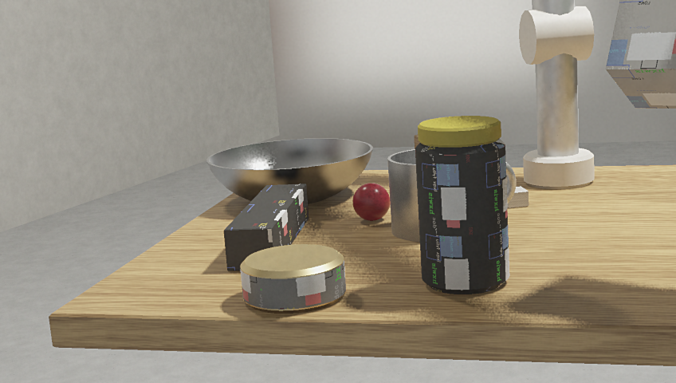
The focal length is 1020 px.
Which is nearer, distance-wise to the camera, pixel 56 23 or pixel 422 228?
pixel 422 228

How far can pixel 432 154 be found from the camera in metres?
0.797

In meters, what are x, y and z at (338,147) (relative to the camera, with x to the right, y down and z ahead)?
(0.001, -0.055, 1.271)

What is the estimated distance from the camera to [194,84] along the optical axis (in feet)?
18.204

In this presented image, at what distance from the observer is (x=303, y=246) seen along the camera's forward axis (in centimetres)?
86.2

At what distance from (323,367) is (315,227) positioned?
1.606m

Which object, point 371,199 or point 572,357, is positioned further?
point 371,199

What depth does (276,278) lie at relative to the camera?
2.600ft

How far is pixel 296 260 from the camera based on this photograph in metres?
0.821

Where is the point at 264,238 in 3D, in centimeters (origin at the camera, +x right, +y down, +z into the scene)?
(-6.6, 4.3, 91.6)

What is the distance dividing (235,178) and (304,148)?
0.179m

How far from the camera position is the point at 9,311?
3.249 metres

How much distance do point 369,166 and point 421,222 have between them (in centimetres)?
437.3

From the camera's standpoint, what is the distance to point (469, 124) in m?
0.803

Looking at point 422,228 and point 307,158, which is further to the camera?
point 307,158

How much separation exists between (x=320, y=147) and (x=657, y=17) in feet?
1.932

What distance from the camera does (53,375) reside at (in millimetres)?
2689
